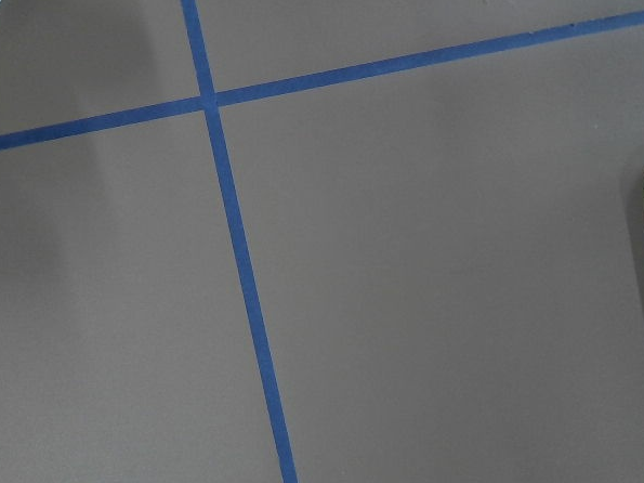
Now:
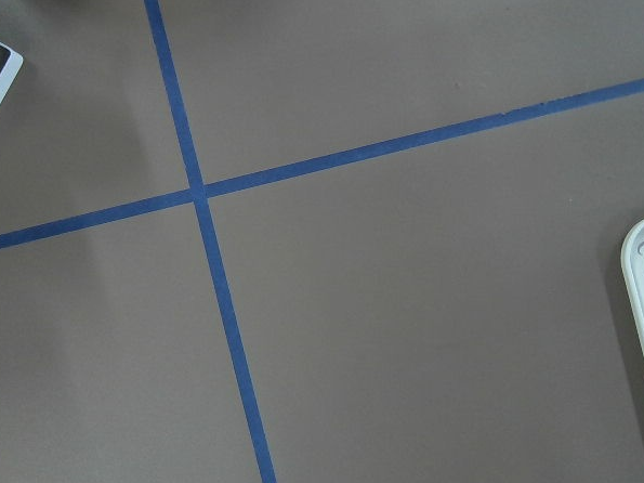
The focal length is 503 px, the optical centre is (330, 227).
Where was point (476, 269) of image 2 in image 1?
[495, 193]
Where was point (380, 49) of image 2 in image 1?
out of view
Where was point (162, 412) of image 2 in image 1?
[166, 326]
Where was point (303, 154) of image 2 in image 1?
[320, 65]
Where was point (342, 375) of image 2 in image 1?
[352, 296]
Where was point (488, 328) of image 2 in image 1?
[504, 255]
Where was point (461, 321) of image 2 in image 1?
[477, 246]
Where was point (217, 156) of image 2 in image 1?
[229, 63]
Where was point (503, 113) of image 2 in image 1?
[531, 32]
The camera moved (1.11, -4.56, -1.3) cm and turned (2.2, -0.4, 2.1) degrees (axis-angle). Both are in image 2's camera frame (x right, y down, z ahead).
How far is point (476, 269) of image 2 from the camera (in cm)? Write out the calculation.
Same point in image 1: (495, 193)
Lens distortion: small
Without the rotation = (495, 193) rotated by (-2.2, 0.4, -2.1) degrees = (498, 206)
Disparity in y = 206 − 269 = -63 px
Pixels from centre = 206 − 227 = -21 px
Depth = (focal length × move down − pixels from centre × move ahead) / disparity = (503 × (-4.56) − (-21) × (-1.3)) / (-63) = (-2293.68 − 27.3) / (-63) = -2320.98 / (-63) = 36.8 cm
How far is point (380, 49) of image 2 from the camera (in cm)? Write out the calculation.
Same point in image 1: out of view, so can't triangulate
Depth ≈ 37.4 cm
